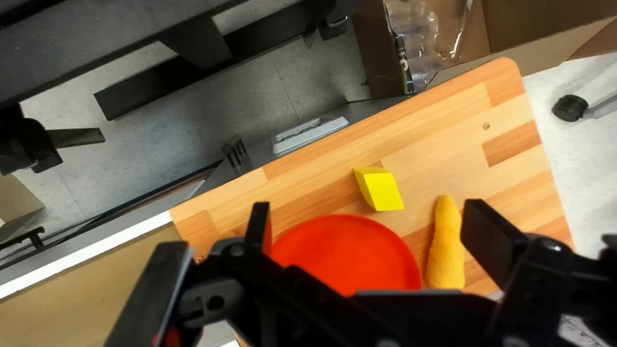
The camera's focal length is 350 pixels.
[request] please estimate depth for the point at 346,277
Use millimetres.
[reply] 393 millimetres
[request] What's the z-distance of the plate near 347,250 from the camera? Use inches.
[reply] 15.3 inches
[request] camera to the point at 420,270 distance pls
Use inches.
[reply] 15.8 inches
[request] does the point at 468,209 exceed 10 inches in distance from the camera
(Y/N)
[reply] N
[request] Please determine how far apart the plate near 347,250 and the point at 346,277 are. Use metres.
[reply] 0.031 metres
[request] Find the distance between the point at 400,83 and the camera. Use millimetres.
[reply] 578 millimetres
